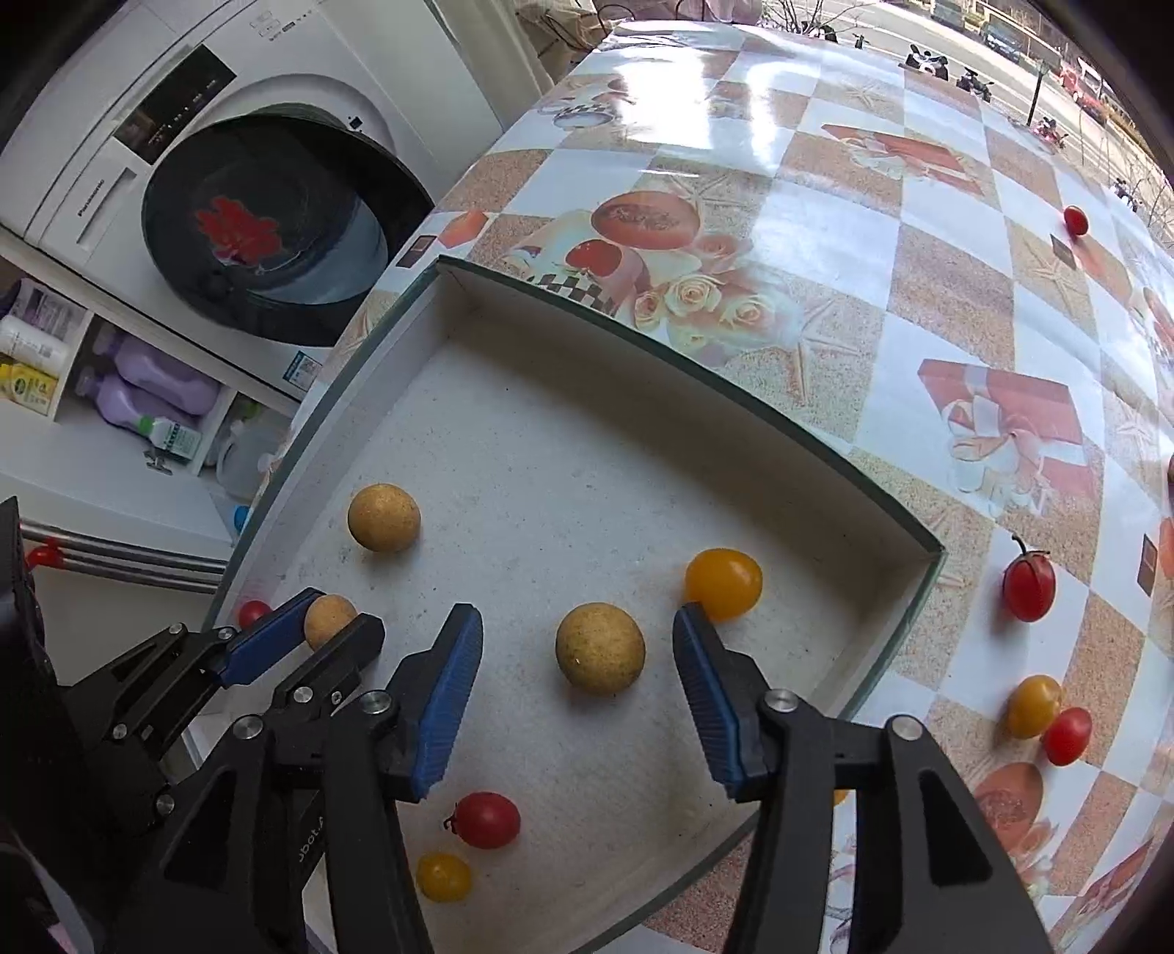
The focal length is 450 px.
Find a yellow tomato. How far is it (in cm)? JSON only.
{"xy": [723, 581], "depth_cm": 11.9}
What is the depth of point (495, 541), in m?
0.158
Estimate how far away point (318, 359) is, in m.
0.768
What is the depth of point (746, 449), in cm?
13.0
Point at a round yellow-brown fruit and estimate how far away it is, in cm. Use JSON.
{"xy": [332, 610], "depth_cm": 15.1}
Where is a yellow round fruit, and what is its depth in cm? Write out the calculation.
Location: (596, 643)
Edges: (555, 649), (645, 649)
Size in the image = 645 - 555 = 90 px
Real size ≈ 2.5 cm
Distance from the camera = focal length * real size / size in the image = 450 * 2.5 / 90 = 12.5 cm
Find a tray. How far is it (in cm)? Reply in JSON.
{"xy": [569, 459], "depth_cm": 15.8}
